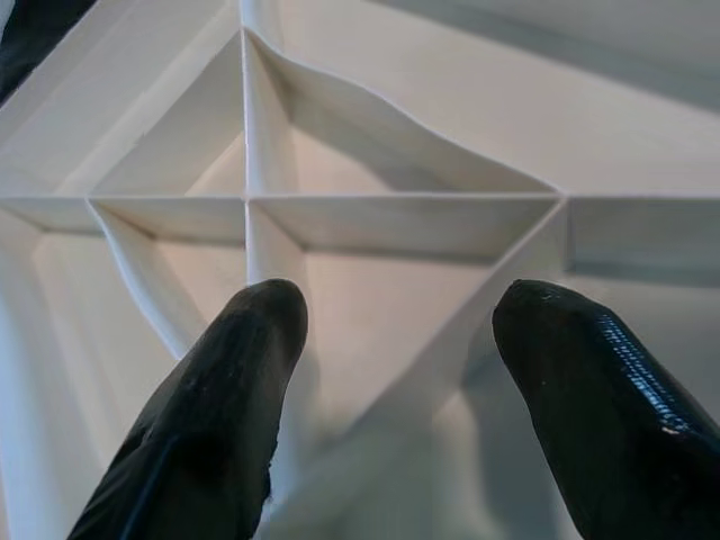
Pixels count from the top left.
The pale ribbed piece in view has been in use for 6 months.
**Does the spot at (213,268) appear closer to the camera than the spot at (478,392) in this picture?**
nope

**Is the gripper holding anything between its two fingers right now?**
No, nothing

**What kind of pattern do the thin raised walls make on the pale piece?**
They cross one another in straight and diagonal lines, forming triangular compartments.

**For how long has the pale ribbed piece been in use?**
It has been in use for 6 months.

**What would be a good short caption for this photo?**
Black gripper fingers over a ribbed white surface

